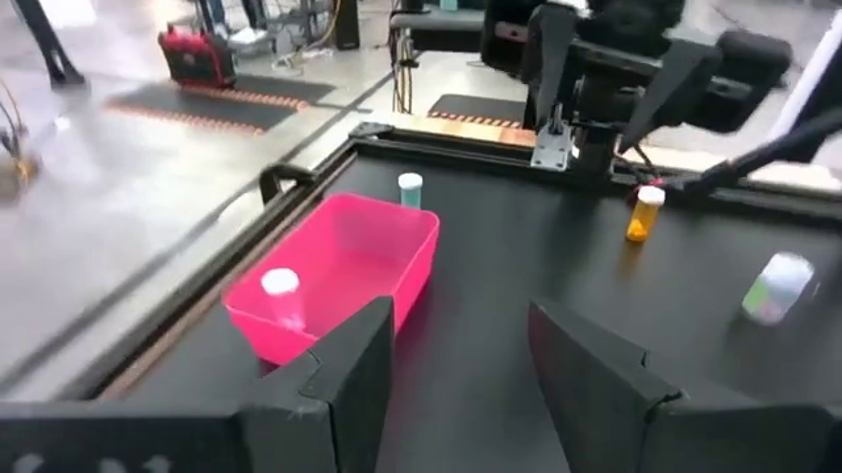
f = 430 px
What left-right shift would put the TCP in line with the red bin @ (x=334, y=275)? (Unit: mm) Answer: left: 108 mm
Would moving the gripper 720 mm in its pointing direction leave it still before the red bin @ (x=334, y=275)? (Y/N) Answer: N
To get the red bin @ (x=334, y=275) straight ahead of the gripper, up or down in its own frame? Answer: down
